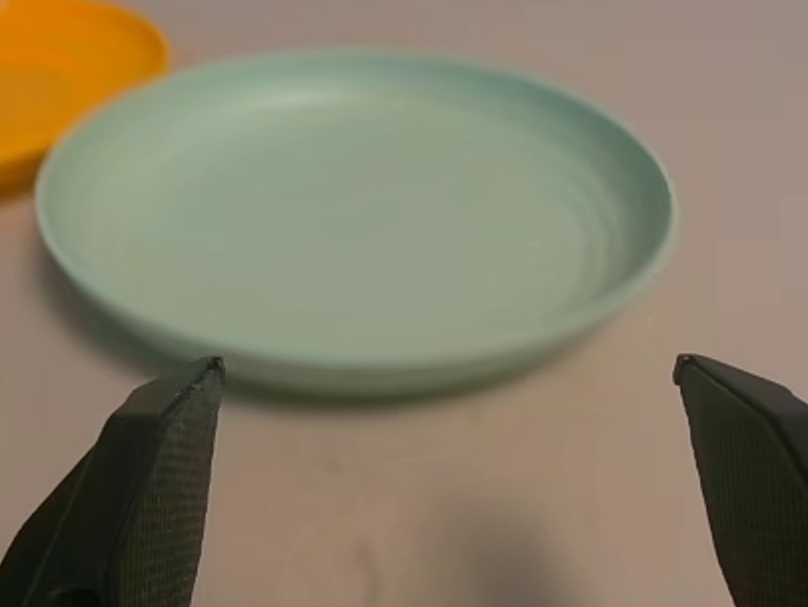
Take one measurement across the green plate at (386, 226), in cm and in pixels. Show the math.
Physical span ≈ 17.6 cm
Endpoints: (33, 208), (667, 241)
Span in pixels = √((667 − 33)² + (241 − 208)²) = 635 px
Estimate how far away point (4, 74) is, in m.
0.334
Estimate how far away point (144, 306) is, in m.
0.217
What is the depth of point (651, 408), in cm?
20.4
